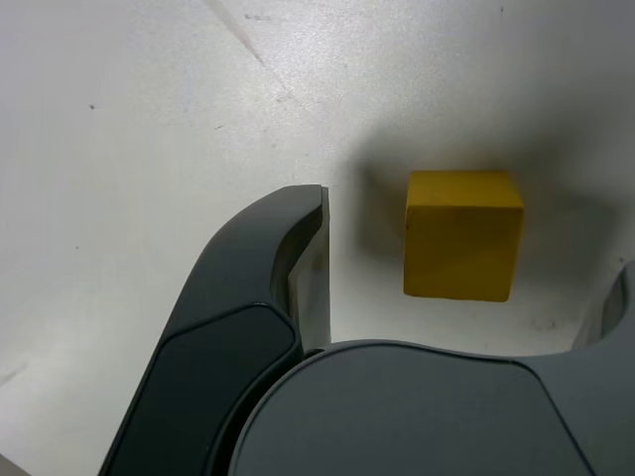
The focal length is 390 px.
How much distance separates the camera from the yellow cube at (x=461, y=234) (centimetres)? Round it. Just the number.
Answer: 14
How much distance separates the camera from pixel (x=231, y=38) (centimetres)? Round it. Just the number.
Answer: 17
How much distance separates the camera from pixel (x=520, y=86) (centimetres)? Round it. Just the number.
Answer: 15
